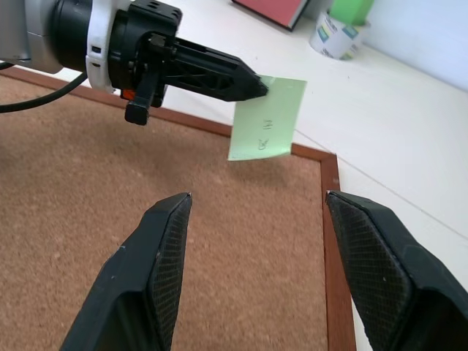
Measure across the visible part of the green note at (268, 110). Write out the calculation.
Physical size: about 6.9 cm
Edges: (261, 158), (273, 77)
Size in pixels = sqrt((273 - 261)^2 + (158 - 77)^2) = 82 px
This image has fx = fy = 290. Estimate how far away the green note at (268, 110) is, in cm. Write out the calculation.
Depth = focal length * physical size / size in pixels = 290 * 6.9 / 82 = 24.4 cm
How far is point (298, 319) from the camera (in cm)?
18.0
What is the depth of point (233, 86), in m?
0.199
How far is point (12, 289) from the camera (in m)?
0.160
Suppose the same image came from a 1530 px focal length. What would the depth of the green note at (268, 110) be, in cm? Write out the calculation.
Depth = focal length * physical size / size in pixels = 1530 * 6.9 / 82 = 128.7 cm
